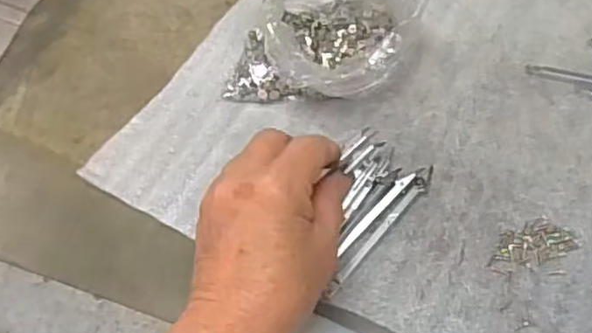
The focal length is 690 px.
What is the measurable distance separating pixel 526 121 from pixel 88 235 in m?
0.260

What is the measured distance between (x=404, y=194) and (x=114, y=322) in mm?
170

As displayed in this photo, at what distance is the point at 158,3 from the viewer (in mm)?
500

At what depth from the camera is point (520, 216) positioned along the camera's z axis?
364mm

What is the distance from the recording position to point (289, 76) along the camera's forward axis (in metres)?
0.389

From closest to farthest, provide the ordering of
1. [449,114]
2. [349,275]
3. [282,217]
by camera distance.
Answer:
[282,217]
[349,275]
[449,114]

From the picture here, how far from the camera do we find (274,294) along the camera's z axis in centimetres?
30.3

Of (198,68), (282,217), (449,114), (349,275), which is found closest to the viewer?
(282,217)

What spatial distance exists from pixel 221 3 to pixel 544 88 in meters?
0.231

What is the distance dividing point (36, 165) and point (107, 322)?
0.119 meters

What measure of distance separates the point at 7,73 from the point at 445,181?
31.0cm

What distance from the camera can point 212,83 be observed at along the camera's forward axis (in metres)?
0.447

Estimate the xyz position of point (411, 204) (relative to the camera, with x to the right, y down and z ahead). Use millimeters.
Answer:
(64, 21, 379)

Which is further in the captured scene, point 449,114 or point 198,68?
point 198,68

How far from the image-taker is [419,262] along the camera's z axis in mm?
361

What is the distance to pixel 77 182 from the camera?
42.2cm

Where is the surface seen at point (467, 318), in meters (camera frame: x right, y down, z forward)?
(0.085, 0.075, 0.340)

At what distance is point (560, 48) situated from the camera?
414mm

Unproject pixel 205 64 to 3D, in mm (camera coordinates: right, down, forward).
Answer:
(-58, -67, 454)

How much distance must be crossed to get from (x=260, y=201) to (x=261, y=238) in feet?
0.053

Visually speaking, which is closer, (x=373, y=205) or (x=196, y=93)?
(x=373, y=205)

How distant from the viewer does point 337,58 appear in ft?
1.384

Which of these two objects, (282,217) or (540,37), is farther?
(540,37)
